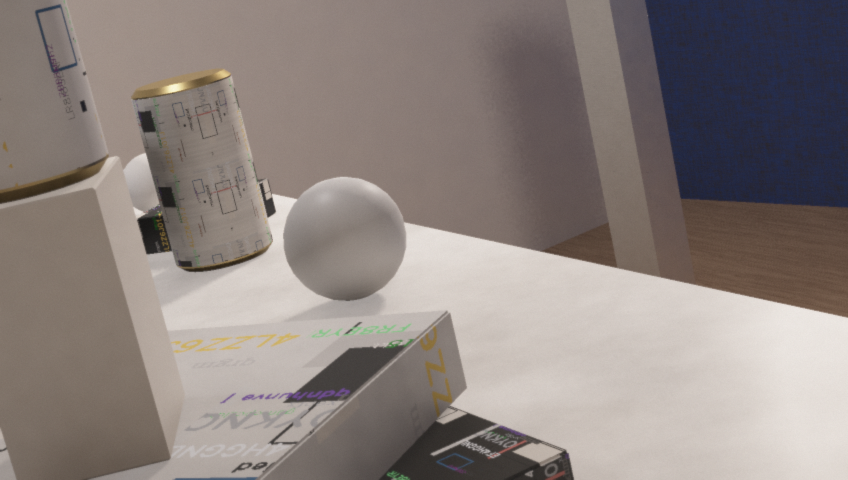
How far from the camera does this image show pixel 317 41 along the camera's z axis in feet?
12.57

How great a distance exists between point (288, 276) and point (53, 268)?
0.41 m

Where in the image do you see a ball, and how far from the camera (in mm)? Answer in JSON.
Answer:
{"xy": [344, 238], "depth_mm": 714}

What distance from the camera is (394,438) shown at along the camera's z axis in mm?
491

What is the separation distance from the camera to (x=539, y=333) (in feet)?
2.06

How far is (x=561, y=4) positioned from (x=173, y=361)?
3971mm

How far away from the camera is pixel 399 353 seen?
0.50 metres

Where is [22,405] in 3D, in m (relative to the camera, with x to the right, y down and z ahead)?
(-0.127, 0.052, 0.437)

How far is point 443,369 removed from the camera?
0.53 metres

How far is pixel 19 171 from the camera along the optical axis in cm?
42.6

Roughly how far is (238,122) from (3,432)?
1.552 ft

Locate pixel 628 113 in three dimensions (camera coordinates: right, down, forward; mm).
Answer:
(411, -254, 2777)

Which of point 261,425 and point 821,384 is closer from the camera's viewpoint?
point 261,425

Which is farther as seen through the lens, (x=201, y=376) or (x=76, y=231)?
(x=201, y=376)

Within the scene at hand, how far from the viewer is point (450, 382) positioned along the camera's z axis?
0.53 m

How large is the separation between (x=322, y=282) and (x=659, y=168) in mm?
2170

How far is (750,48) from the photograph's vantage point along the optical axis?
4.19 metres

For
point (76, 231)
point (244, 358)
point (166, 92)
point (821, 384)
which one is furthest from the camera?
point (166, 92)
